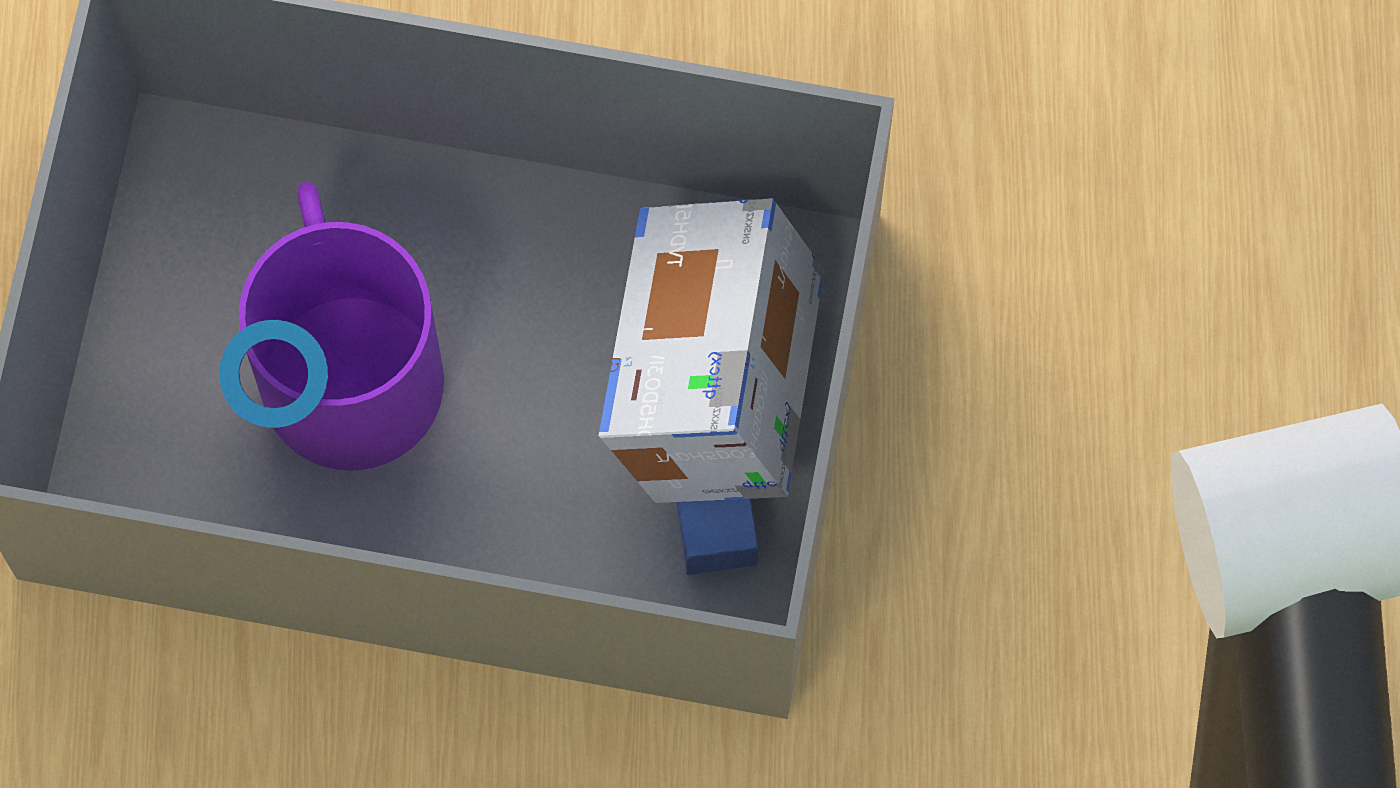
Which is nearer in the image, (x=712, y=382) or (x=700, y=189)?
(x=712, y=382)

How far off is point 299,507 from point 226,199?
16.3 centimetres

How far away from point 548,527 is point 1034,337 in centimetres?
25.8

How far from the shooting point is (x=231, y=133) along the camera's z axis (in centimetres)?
227.4

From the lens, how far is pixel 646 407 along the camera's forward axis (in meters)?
2.132

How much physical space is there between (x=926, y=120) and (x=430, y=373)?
0.294 metres

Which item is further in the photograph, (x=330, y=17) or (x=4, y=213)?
(x=4, y=213)

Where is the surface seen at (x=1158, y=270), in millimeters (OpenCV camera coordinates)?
(227, -61, 2258)

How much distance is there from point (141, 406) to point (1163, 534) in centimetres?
50.3

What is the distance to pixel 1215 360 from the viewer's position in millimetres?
2245

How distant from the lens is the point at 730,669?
6.936ft

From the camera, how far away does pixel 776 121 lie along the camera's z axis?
2.148 meters

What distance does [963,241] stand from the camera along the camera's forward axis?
7.422ft

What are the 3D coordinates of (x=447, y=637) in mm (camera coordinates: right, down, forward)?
(-120, 115, 2160)

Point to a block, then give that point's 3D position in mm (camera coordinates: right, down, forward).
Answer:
(717, 535), at (8, 68, 2181)

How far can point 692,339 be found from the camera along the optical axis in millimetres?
2141

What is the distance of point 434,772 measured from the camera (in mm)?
2187

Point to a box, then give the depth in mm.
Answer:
(712, 351), 2133 mm
